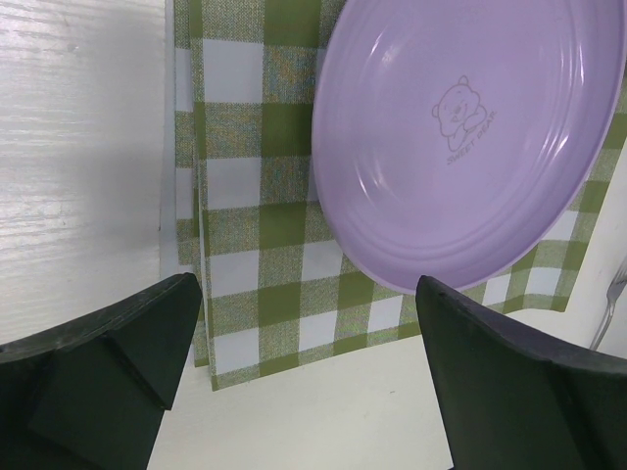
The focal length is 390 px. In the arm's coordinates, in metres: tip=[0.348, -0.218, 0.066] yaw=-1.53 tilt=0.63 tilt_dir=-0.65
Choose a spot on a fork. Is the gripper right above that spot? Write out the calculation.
Fork: pixel (603, 327)
Where the gripper would land: (265, 231)
Error right in the picture ~ 0.374 m
Error up in the picture ~ -0.178 m
Picture right, in the arm's axes = (cos(yaw), sin(yaw)) = (cos(-1.53), sin(-1.53)) = (0.041, -0.999)
Picture up, in the arm's axes = (-sin(yaw), cos(yaw)) = (0.999, 0.041)
Move = error right * picture right + error up * picture up = 0.374 * (0.041, -0.999) + (-0.178) * (0.999, 0.041) = (-0.162, -0.381) m
Target = tip + move = (0.348, -0.218) + (-0.162, -0.381) = (0.186, -0.599) m
Distance to move = sqrt((-0.162)**2 + (-0.381)**2) = 0.414 m
Lined up (within 0.02 m)? 0.414 >= 0.02, so no
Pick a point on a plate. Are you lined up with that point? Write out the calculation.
Plate: pixel (462, 112)
Where the gripper would land: (265, 231)
Error right in the picture ~ 0.114 m
Error up in the picture ~ 0.054 m
Picture right, in the arm's axes = (cos(yaw), sin(yaw)) = (cos(-1.53), sin(-1.53)) = (0.041, -0.999)
Picture up, in the arm's axes = (-sin(yaw), cos(yaw)) = (0.999, 0.041)
Move = error right * picture right + error up * picture up = 0.114 * (0.041, -0.999) + 0.054 * (0.999, 0.041) = (0.059, -0.112) m
Target = tip + move = (0.348, -0.218) + (0.059, -0.112) = (0.407, -0.330) m
Distance to move = sqrt(0.059**2 + (-0.112)**2) = 0.127 m
Lined up (within 0.02 m)? 0.127 >= 0.02, so no
